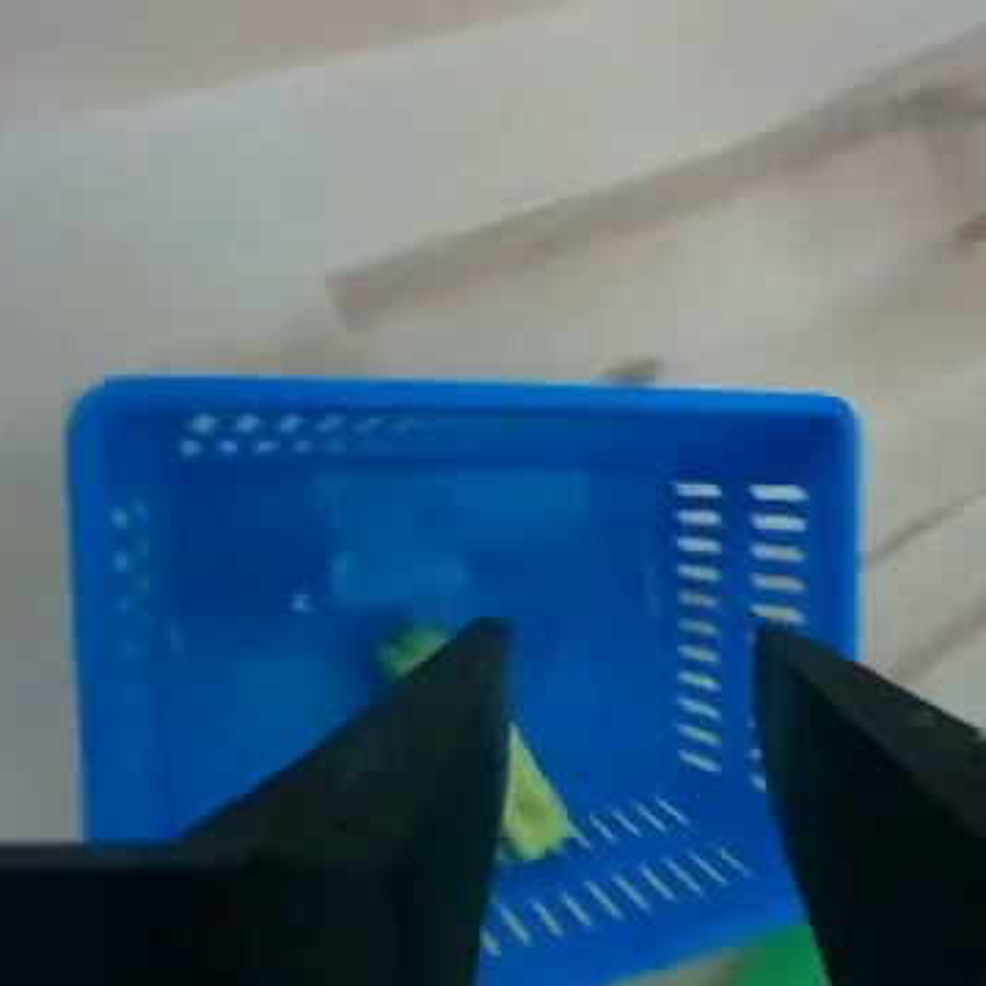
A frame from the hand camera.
<question>If the photo were flipped vertically, which side would the blue basket near x=309, y=510 be on, right or left?</question>
<answer>left</answer>
<question>Should the camera swing right or left to bring the blue basket near x=309, y=510 toward the centre of the view?</question>
<answer>left</answer>
